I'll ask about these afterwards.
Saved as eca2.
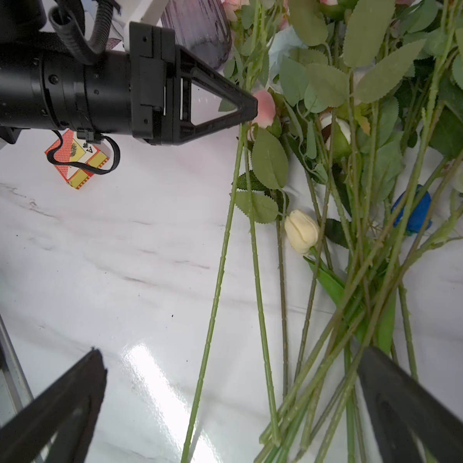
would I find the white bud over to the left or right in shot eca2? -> right
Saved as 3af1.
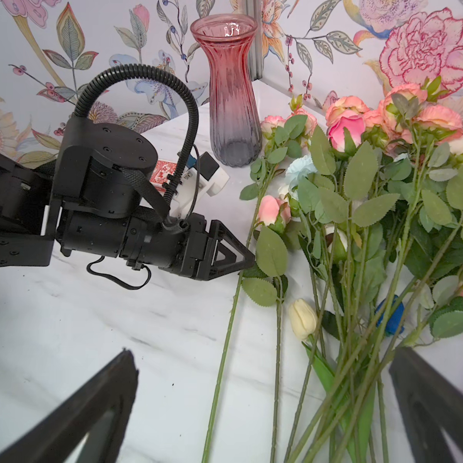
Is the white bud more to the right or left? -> right
